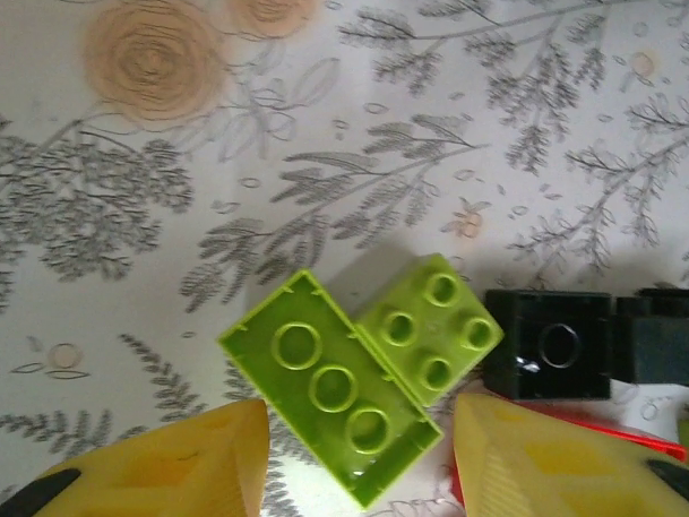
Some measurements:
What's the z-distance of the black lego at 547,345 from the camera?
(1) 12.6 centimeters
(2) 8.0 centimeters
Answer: 1
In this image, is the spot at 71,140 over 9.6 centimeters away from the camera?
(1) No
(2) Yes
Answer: 2
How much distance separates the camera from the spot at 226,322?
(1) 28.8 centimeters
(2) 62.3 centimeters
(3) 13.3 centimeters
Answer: 3
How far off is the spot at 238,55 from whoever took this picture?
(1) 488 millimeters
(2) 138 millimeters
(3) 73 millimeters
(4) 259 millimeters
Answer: 2
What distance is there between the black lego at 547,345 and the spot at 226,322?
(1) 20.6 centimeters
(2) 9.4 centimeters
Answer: 2
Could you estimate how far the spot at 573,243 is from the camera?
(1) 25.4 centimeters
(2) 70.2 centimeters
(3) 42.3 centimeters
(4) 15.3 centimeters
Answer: 4
